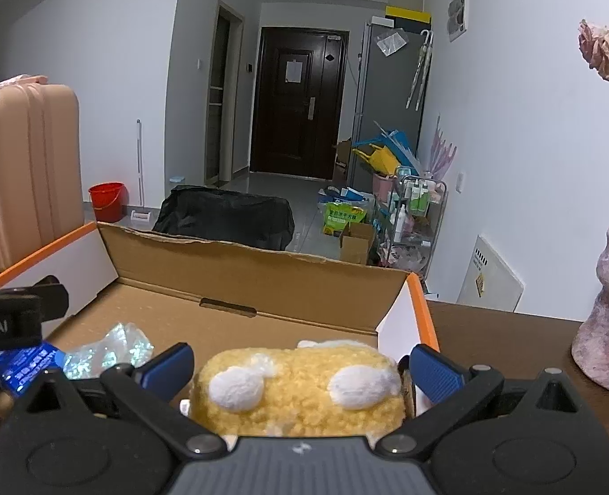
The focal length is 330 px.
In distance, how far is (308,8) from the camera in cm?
362.2

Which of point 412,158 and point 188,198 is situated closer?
point 188,198

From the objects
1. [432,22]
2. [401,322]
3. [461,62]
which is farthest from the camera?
[432,22]

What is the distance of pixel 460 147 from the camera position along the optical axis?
5.012 ft

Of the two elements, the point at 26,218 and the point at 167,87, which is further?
the point at 167,87

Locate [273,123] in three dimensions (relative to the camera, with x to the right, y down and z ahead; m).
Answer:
(-0.431, -1.731, 4.399)

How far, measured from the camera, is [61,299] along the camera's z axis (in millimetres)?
143

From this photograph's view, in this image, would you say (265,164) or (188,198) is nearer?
(188,198)

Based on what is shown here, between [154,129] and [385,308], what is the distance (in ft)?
8.595

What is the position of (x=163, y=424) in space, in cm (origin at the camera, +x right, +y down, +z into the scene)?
(-3.0, 3.7, 5.8)

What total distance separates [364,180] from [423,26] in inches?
58.66

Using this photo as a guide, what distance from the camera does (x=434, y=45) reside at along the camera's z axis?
6.918 ft

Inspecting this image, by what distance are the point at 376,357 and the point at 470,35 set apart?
187.2 cm

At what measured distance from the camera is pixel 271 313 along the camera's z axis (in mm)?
309

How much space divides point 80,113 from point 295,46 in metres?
2.877

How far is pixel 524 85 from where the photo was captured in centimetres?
84.1

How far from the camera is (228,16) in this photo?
2.976 metres

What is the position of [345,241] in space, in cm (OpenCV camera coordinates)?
(23.6, -3.4, 193.1)

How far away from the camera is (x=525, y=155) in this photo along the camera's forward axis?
85.9cm

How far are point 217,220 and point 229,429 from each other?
1.029 m

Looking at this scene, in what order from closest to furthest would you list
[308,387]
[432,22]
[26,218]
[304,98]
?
1. [308,387]
2. [26,218]
3. [432,22]
4. [304,98]

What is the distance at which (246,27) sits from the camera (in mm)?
3420

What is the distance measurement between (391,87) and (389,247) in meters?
1.440
